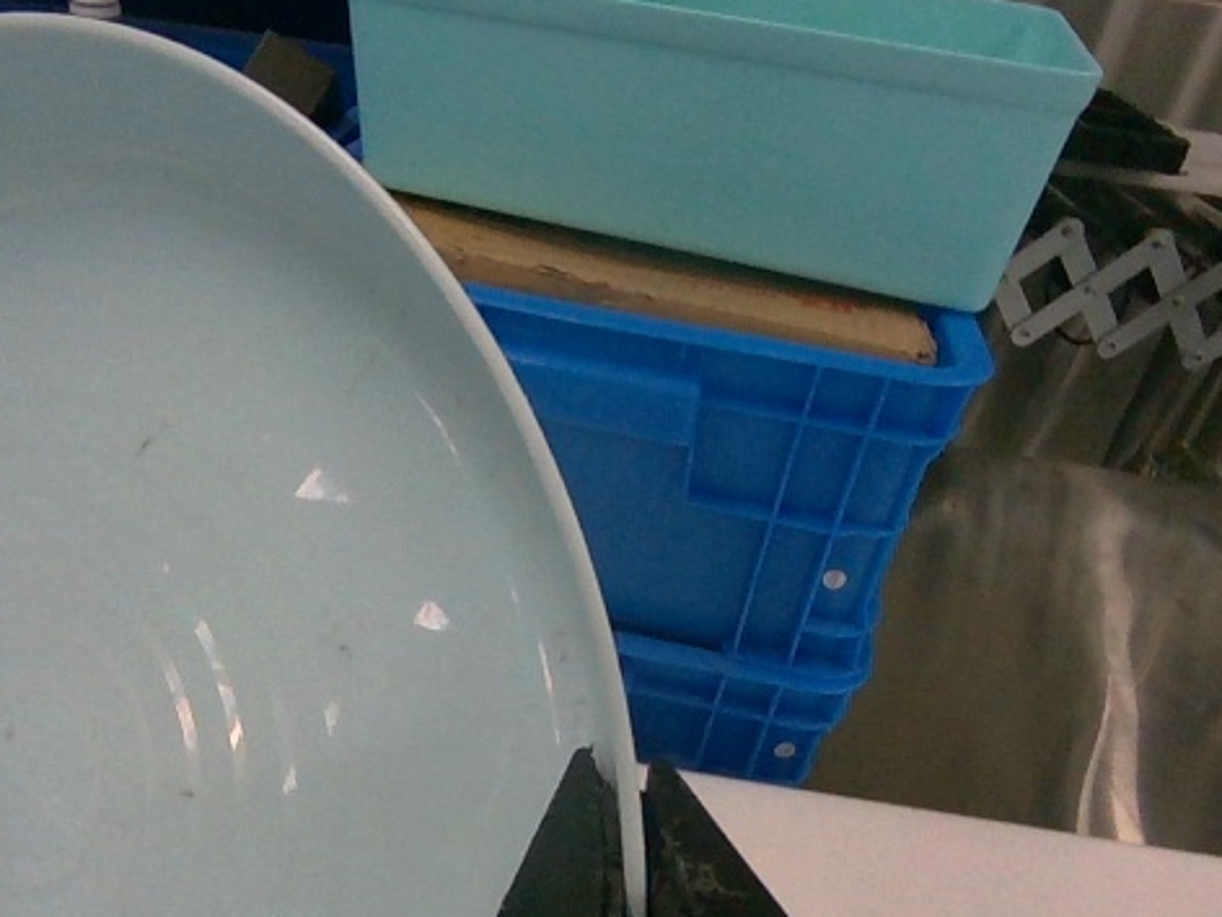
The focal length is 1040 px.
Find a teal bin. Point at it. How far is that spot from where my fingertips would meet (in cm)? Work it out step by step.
Where the fingertips would meet: at (611, 787), depth ~ 10.1 cm
Teal bin: at (806, 123), depth ~ 42.7 cm
Ahead = object depth - fingertip depth = 42.7 - 10.1 = 32.6 cm
Right of the fingertips ~ 11.0 cm
Down from the fingertips ~ -20.2 cm
Distance = sqrt(ahead**2 + right**2 + down**2) = sqrt(32.6**2 + 11.0**2 + (-20.2)**2) = 39.9 cm
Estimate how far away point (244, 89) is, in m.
0.097
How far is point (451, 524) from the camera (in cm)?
10.7
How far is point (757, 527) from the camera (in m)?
0.452
